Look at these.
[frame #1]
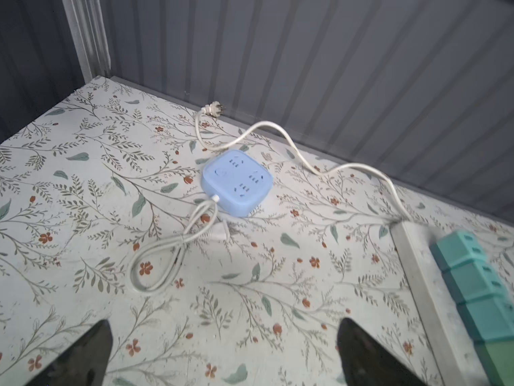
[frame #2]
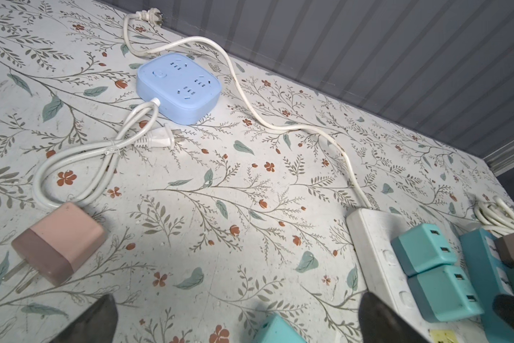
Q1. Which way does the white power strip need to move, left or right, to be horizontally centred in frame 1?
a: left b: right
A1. a

